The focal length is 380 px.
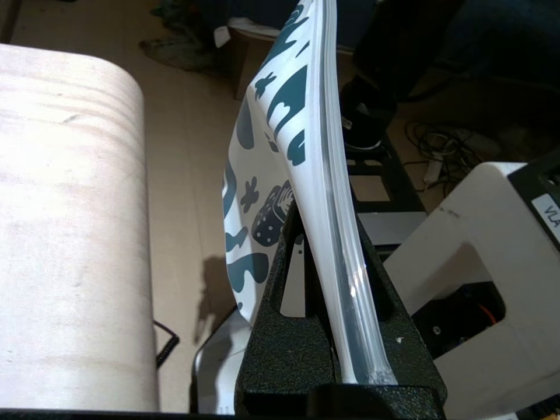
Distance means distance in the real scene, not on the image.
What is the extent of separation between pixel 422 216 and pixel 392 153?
0.129 m

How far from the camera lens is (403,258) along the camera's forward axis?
14.15 inches

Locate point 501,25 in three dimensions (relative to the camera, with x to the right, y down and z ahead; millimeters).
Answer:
(797, -664, 1348)

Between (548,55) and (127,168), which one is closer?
(127,168)

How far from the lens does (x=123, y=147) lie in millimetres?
242

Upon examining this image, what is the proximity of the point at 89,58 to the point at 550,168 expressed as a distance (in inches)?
12.53

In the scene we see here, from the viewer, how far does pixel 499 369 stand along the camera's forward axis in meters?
0.255

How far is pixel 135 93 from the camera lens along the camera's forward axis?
0.943 feet

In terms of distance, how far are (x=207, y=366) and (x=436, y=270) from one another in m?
0.485

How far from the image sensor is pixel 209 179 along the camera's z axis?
126.7 cm

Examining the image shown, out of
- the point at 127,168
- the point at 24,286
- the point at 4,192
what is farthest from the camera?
the point at 127,168

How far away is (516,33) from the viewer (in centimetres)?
137.8

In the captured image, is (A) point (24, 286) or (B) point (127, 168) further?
(B) point (127, 168)

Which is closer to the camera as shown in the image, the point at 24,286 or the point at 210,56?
the point at 24,286

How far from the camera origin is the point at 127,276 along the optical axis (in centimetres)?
19.2

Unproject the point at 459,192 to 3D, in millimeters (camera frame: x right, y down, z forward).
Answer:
(138, -13, 288)

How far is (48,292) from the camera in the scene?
6.58 inches

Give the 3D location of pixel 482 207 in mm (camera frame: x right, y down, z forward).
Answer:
(145, -1, 267)

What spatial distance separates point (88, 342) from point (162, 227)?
980 mm

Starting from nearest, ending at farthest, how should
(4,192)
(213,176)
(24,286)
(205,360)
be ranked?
(24,286)
(4,192)
(205,360)
(213,176)

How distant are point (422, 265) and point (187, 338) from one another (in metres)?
0.749

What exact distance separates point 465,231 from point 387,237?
205 mm

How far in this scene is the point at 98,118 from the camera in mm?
241
